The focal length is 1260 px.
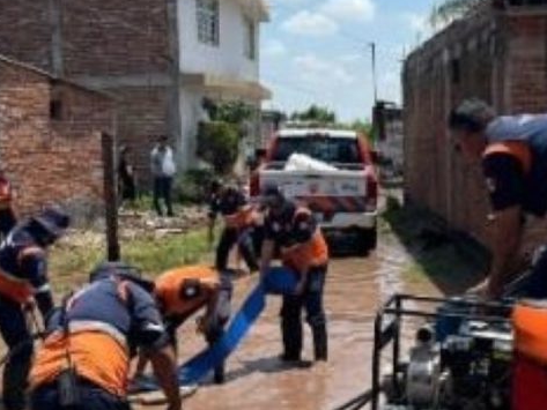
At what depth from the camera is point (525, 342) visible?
11.9 ft

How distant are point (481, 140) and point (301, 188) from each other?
44.3 feet

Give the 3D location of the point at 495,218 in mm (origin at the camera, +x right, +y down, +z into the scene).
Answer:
(897, 56, 5036)

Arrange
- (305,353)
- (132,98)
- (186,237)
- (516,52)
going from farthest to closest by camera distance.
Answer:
(132,98), (186,237), (516,52), (305,353)

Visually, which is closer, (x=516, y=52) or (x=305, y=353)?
(x=305, y=353)

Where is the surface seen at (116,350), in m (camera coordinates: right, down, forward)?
(-0.64, 0.60, 5.16)

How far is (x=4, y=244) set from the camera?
8.89m

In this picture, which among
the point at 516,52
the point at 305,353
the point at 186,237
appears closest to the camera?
the point at 305,353

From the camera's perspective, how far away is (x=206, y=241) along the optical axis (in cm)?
2087

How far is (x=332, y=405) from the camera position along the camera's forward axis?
9.08m

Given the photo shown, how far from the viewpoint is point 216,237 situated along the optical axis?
22004 mm

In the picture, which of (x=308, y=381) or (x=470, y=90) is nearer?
(x=308, y=381)

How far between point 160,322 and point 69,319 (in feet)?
1.31

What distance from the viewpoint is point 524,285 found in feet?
16.5

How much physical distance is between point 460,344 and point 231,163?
1115 inches

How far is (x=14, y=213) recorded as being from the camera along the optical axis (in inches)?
745

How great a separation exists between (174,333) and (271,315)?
644 cm

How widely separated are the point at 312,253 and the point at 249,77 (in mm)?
28233

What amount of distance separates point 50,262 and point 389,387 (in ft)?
48.9

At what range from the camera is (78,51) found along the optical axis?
30809 millimetres

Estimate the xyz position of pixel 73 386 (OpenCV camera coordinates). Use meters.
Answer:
(-0.77, 0.70, 4.90)

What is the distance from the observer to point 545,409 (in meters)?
3.58

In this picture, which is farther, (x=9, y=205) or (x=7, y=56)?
(x=7, y=56)
